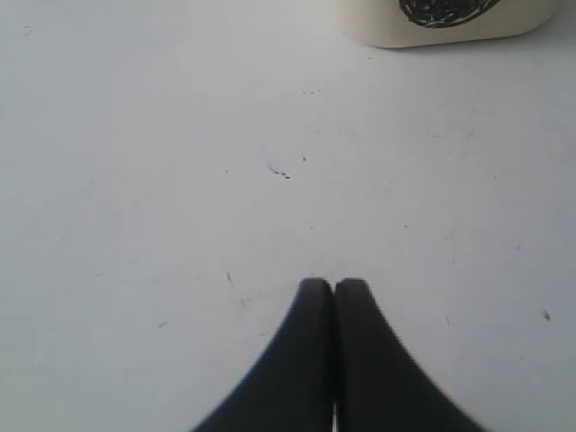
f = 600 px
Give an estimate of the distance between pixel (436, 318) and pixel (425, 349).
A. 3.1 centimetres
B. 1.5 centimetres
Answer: B
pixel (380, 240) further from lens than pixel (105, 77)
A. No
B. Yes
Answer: A
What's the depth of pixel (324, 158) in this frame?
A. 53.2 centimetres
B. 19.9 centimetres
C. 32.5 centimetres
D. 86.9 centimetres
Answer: C
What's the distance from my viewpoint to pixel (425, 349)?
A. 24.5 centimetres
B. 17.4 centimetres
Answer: A
